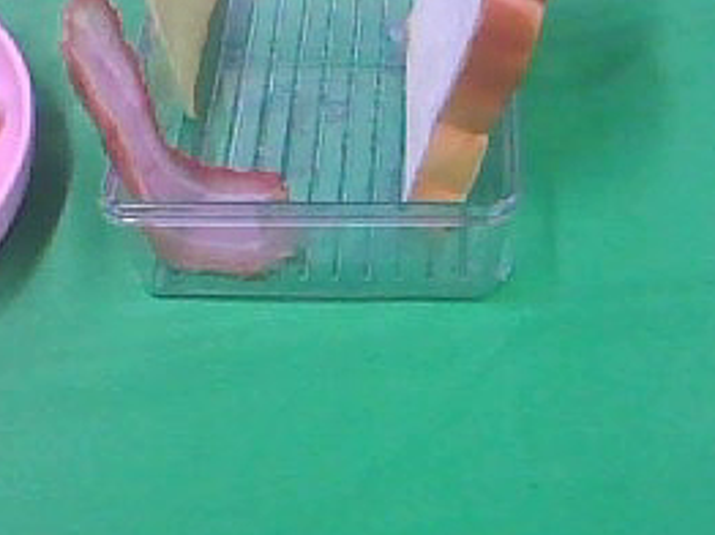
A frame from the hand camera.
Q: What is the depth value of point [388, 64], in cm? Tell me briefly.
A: Maybe 54.4 cm.
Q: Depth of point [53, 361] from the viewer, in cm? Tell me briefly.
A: Looks like 44.9 cm.
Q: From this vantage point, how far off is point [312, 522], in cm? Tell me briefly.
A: Point [312, 522] sits about 40.2 cm away.
